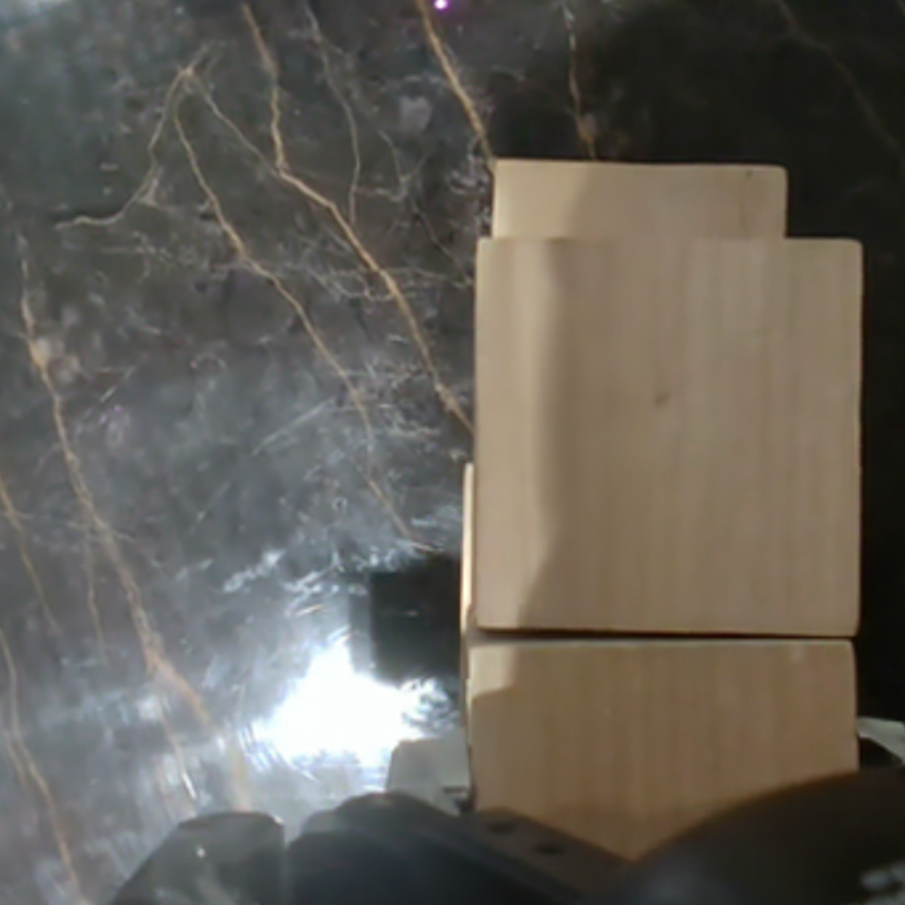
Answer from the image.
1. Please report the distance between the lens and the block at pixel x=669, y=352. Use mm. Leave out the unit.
183
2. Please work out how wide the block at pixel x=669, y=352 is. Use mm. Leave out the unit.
57
